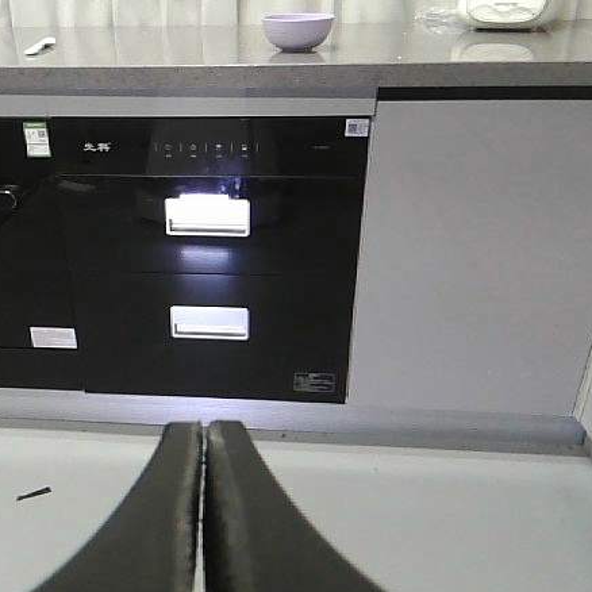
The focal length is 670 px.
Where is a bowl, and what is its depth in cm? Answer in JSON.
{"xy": [295, 33], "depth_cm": 120.6}
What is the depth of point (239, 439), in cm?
10.9
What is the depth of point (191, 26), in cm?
169.6
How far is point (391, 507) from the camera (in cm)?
134.0
